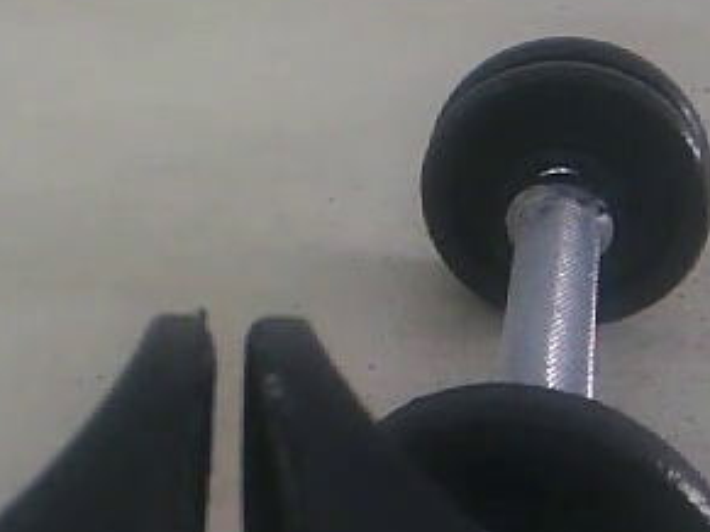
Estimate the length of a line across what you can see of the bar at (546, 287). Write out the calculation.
Real size ≈ 2.5 cm
Endpoints: (508, 286), (596, 289)
Size in pixels = sqrt((596 - 508)^2 + (289 - 286)^2) = 88 px
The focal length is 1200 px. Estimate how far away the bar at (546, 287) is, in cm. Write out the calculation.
Depth = focal length * real size / size in pixels = 1200 * 2.5 / 88 = 34.1 cm
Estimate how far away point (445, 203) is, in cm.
39.3
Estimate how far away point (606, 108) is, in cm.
37.2
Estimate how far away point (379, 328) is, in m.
0.403
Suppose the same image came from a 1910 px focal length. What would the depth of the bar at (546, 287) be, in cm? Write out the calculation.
Depth = focal length * real size / size in pixels = 1910 * 2.5 / 88 = 54.3 cm
